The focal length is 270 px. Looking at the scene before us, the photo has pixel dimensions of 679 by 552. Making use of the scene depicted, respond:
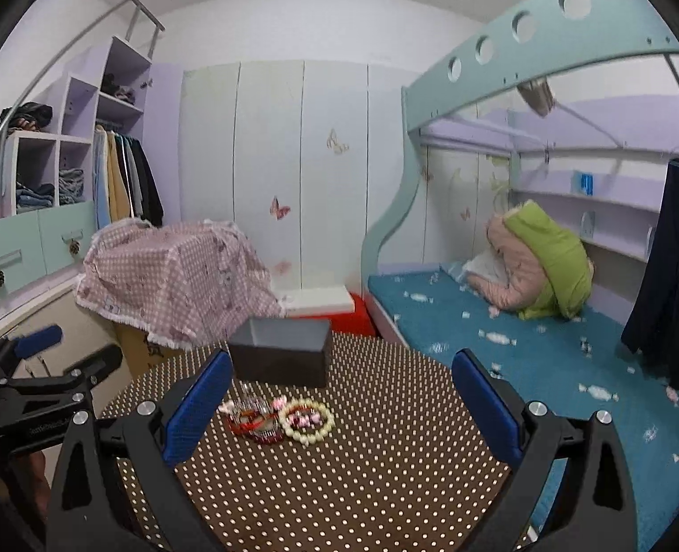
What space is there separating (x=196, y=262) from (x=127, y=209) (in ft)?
1.758

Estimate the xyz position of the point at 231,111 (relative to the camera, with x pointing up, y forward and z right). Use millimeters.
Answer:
(978, 1323, -646)

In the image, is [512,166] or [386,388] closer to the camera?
[386,388]

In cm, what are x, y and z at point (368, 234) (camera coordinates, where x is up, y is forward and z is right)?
(25.0, 165.5, 17.6)

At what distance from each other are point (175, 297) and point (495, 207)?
201.3 centimetres

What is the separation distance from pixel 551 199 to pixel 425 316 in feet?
3.831

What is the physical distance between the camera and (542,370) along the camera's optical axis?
2.345 feet

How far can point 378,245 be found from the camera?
1674 mm

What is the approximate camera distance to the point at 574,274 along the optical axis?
93.5 centimetres

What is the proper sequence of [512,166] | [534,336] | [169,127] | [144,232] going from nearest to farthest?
[534,336], [144,232], [169,127], [512,166]

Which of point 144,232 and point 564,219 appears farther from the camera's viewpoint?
point 564,219

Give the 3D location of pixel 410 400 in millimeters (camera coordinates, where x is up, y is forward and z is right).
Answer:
(-170, 338, 97)

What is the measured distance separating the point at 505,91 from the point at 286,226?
1330 millimetres

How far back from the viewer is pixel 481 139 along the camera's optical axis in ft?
5.056

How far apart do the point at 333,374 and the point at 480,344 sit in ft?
2.538

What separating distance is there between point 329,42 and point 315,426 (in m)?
1.932

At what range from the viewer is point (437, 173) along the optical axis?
160.8cm

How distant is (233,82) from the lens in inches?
49.81

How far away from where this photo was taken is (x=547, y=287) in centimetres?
99.9

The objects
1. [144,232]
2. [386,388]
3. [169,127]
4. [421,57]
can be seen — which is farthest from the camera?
[421,57]

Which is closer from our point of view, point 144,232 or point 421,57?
point 144,232

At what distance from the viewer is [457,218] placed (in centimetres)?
171.3

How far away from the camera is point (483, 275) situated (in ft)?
4.450
